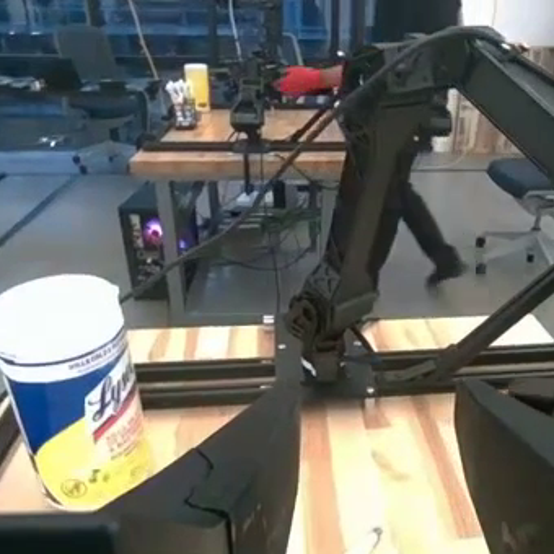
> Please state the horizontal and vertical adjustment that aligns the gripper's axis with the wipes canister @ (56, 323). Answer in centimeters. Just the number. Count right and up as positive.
[-24.0, -11.0]
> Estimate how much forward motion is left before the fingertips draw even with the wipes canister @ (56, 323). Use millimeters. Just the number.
299
